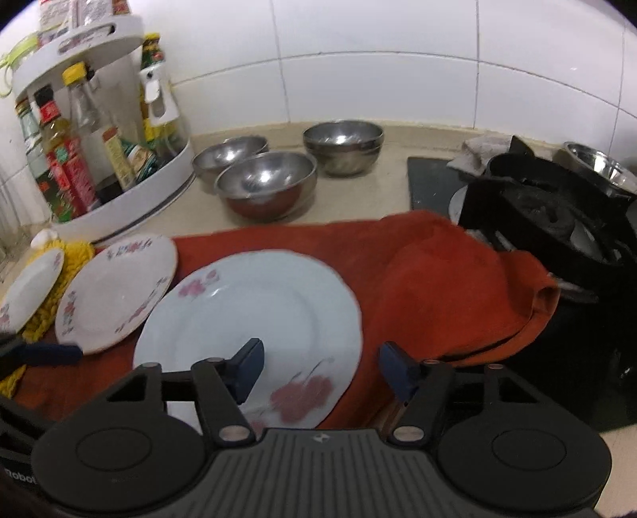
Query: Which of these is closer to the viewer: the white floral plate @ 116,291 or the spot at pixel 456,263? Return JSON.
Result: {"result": "spot at pixel 456,263"}
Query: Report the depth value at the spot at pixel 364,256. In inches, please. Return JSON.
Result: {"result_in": 10.3}
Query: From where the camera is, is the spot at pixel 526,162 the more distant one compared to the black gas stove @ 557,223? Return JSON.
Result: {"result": true}
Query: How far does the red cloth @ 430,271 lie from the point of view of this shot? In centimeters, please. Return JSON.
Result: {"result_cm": 20.7}
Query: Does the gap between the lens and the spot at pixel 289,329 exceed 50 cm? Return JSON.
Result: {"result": false}
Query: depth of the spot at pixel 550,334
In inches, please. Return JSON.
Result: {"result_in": 6.7}
